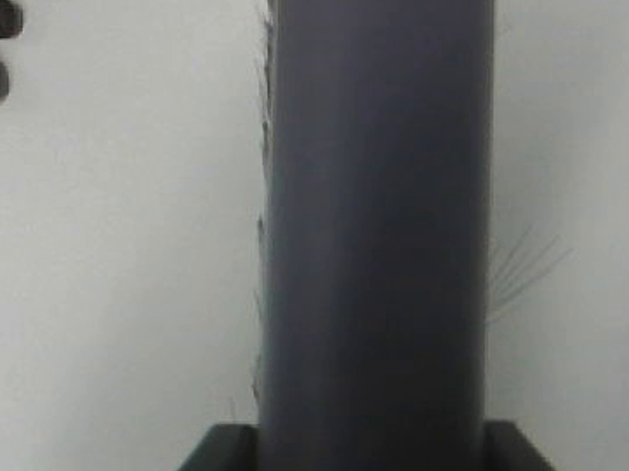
What's the camera depth reading for the spot at pixel x=614, y=355?
Answer: approx. 23.4 cm
What depth would a depth sensor at the camera report for the spot at pixel x=542, y=197?
Answer: approx. 23.1 cm
how far away is the spot at pixel x=443, y=209 from the spot at pixel x=33, y=58
Answer: approx. 14.0 cm
